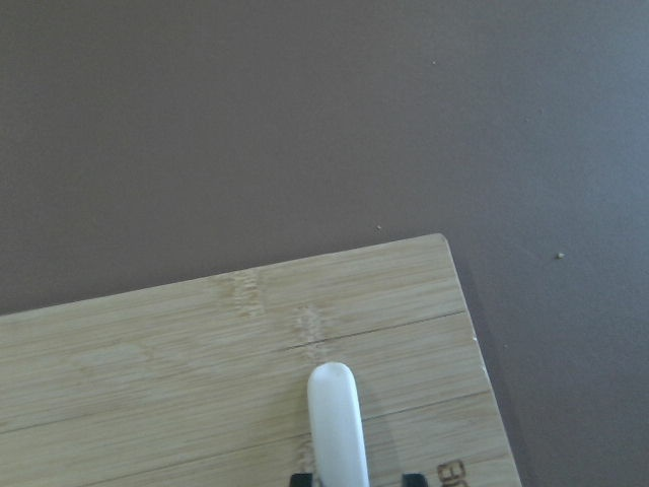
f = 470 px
How far off is the spot at pixel [173, 142] from whoever took this picture, in cm?
Answer:
21.7 cm
Depth of the spot at pixel [249, 366] from the viewer, in cm?
Answer:
17.5 cm
Say the depth of the spot at pixel [525, 351]. Use cm.
Answer:
19.9 cm
What's the range from the camera to the spot at pixel [358, 353], in cm?
Answer:
17.8 cm
The spot at pixel [447, 444] — depth, in cm?
Answer:
17.1 cm
The spot at pixel [311, 412] is how far from the spot at pixel [249, 366], in cm?
Answer:
2.9 cm
From the camera, how far is the spot at pixel [311, 412], in cm?
Answer:
16.2 cm
